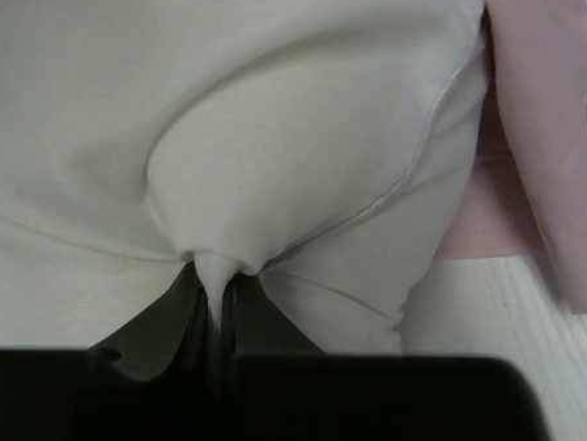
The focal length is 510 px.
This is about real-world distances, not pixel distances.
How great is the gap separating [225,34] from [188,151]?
3.0 centimetres

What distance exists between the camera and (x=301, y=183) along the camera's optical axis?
13.0cm

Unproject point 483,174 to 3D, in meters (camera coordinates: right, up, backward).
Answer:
(0.094, 0.023, -0.265)

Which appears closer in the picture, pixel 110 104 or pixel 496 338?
pixel 110 104

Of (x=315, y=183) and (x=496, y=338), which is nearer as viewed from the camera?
(x=315, y=183)

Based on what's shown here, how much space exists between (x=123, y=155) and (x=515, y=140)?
13.9cm

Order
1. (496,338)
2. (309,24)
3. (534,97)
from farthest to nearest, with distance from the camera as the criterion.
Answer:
(496,338)
(534,97)
(309,24)

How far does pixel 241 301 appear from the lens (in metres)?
0.10

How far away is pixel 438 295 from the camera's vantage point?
281mm

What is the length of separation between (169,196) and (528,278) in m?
0.21

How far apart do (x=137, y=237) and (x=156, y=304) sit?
0.05 metres

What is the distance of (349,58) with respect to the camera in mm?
134

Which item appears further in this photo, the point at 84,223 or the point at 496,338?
the point at 496,338

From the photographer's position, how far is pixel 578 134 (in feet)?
0.64

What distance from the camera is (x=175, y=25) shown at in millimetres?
127

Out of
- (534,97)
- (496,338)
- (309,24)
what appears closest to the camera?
(309,24)

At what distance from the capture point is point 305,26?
0.410 feet

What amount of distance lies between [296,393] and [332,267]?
0.402ft

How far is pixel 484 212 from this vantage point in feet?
0.88

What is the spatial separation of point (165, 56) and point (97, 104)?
2.3 cm

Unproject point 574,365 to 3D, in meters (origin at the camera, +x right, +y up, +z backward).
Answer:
(0.133, -0.069, -0.257)

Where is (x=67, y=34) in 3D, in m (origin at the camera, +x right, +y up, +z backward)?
(-0.063, 0.052, -0.135)

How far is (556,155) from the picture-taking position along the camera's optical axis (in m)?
0.19
